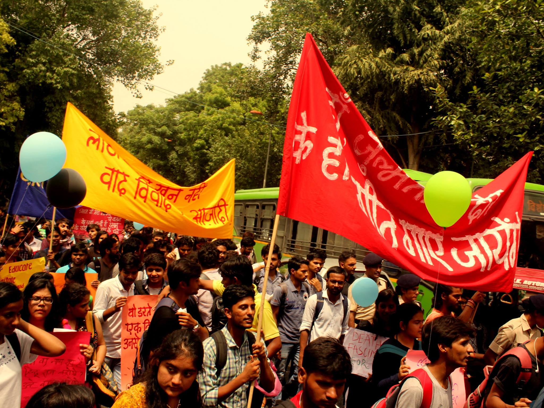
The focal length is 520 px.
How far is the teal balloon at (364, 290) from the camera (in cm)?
539.5
